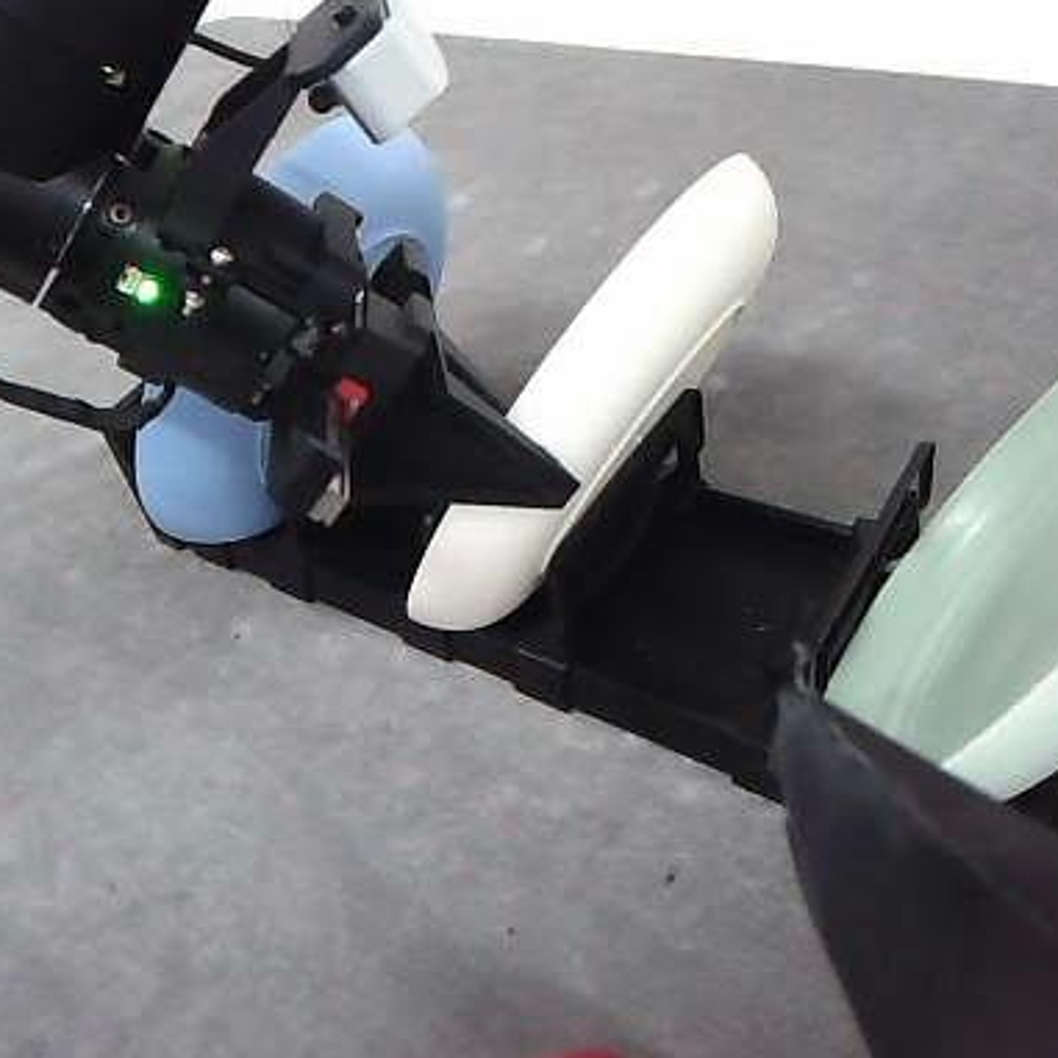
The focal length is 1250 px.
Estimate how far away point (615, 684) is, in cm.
45.8
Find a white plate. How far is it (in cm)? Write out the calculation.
Pixel: (653, 326)
Opposite edges: (422, 622), (767, 183)
Apparent size = √((767 − 422)² + (622 − 183)²) = 558 px
Real size ≈ 17.8 cm
Distance = focal length × real size ÷ apparent size = 1250 × 17.8 ÷ 558 = 39.9 cm
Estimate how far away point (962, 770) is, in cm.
30.0
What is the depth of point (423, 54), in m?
0.34
